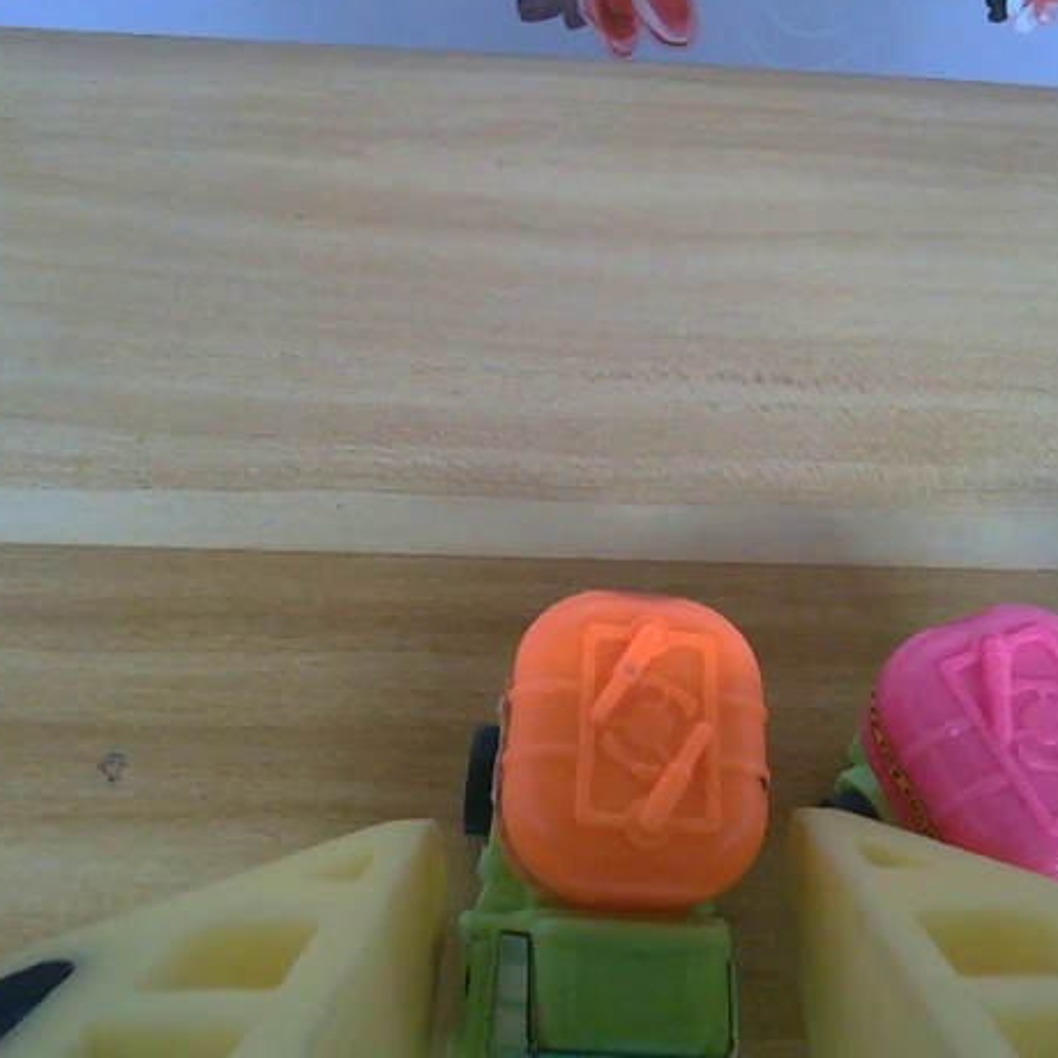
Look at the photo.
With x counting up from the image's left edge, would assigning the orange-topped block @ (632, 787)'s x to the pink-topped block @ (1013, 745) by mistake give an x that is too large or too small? too small
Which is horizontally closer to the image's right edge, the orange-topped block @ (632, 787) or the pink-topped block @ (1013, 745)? the pink-topped block
